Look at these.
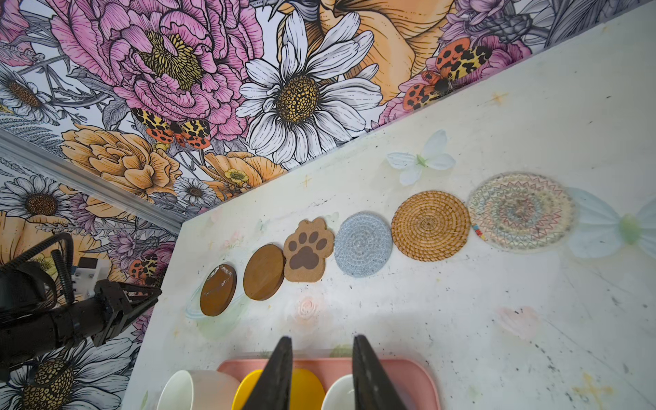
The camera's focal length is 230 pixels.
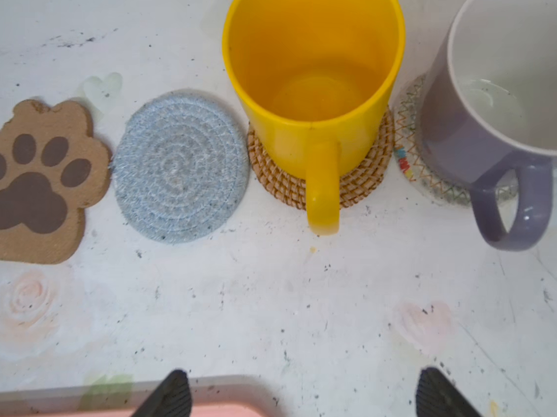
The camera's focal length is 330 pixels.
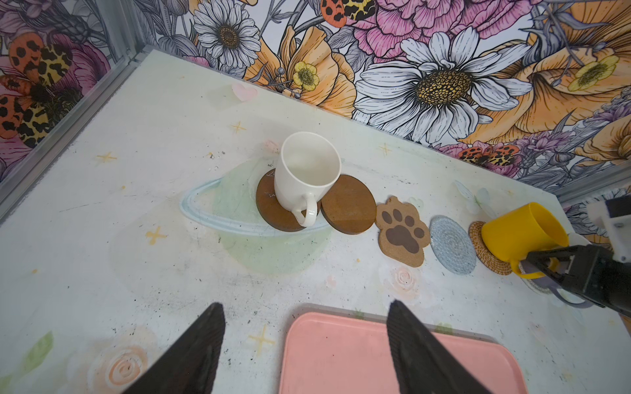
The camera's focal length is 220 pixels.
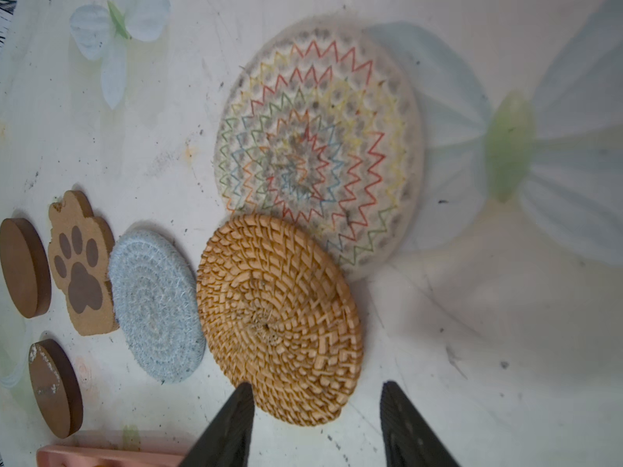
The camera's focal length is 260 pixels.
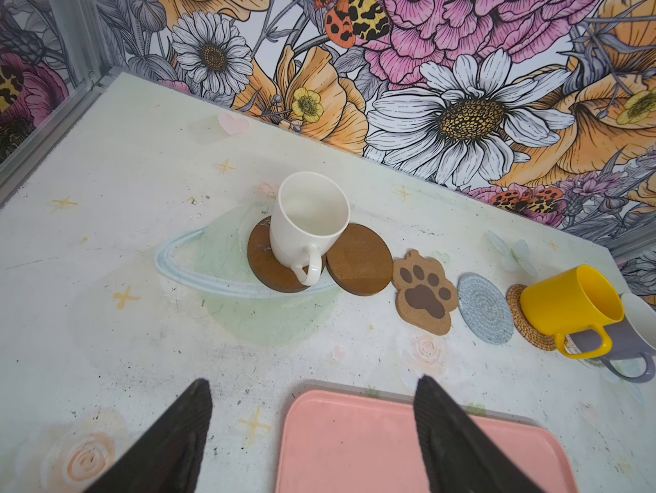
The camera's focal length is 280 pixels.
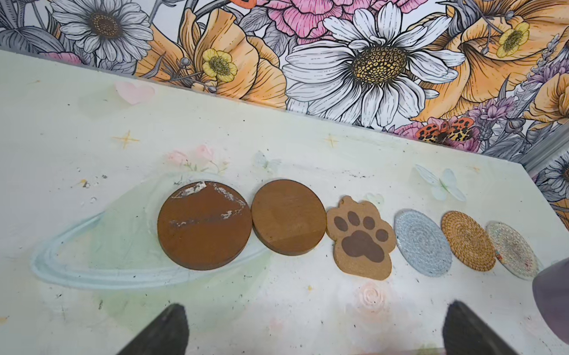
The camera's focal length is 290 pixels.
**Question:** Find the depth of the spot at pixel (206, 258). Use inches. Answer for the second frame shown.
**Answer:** 9.6 inches or so.

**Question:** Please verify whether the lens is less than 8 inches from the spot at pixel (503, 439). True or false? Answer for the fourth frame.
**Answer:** true

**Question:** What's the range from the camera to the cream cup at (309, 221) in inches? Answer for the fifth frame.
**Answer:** 14.1 inches from the camera.

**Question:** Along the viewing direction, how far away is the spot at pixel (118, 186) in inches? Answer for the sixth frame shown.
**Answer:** It's 15.2 inches away.

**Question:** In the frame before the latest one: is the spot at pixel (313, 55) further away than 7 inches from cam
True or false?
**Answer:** true

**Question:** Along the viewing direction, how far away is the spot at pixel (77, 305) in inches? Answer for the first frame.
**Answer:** The depth is 14.3 inches.

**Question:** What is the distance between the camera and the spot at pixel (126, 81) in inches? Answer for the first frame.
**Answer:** Looks like 17.2 inches.

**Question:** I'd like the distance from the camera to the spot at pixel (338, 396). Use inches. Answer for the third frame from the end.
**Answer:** The spot at pixel (338, 396) sits about 4.7 inches away.

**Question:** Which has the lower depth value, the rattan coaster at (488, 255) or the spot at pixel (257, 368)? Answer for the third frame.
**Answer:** It's the spot at pixel (257, 368).

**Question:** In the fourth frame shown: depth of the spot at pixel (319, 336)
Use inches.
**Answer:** Maybe 4.7 inches.

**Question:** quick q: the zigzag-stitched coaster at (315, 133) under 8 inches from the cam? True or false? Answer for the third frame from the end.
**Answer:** true

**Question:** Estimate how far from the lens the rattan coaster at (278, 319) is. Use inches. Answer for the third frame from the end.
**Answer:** That's 5.2 inches.

